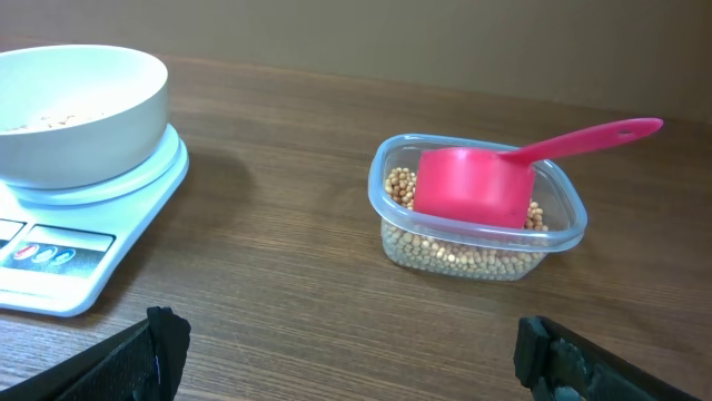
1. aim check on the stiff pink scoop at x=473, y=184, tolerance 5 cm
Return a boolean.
false
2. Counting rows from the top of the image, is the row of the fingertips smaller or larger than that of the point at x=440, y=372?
smaller
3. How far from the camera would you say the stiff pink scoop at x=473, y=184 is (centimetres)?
around 24.3 cm
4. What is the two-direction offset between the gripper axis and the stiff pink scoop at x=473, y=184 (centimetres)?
8.0 cm to the right, then 2.0 cm down
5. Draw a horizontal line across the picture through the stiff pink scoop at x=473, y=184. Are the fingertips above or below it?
below
